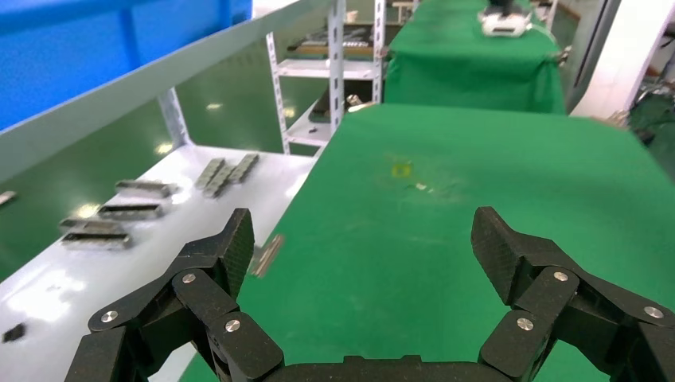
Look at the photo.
Could you work out the distance between point column 326, row 48 and point column 329, row 290, in m? Return JSON.
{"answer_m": 1.31}

What's the distance to point column 326, row 48 from the camera position, in m? Return JSON.
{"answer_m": 1.49}

How far back from the lens is point column 237, row 122, in m? Return JSON.
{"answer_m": 2.67}

Camera distance of point column 329, row 290, in m? Return JSON.
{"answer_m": 0.42}

How much distance separates the camera from point column 209, row 122, in m? Return JSON.
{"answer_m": 2.67}

how far point column 420, row 24 from point column 116, row 146
[m] Return JSON.
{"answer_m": 2.29}

